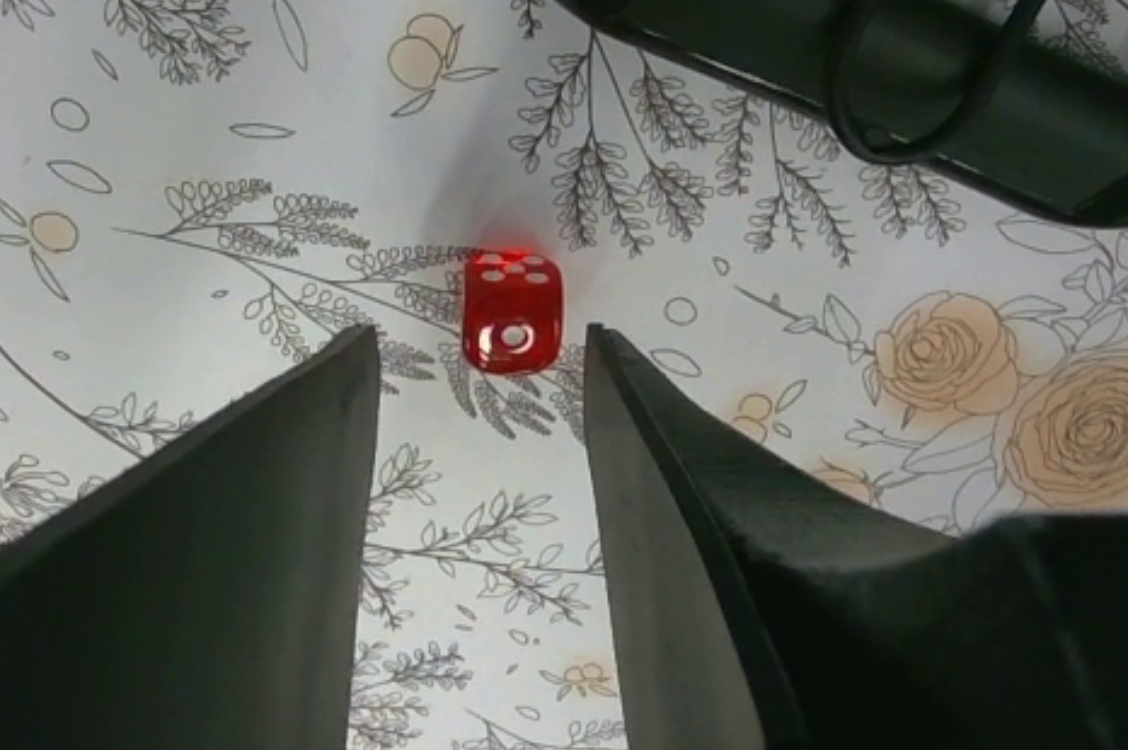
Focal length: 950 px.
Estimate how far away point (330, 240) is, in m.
0.175
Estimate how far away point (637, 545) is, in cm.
9.5
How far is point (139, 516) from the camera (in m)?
0.075
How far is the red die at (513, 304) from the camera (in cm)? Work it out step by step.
Real span ≈ 2.2 cm
Edge pixels: (513, 252), (513, 373)
Apparent span = 373 - 252 = 121 px
Distance from the camera = focal length * real span / apparent span = 950 * 2.2 / 121 = 17.3 cm
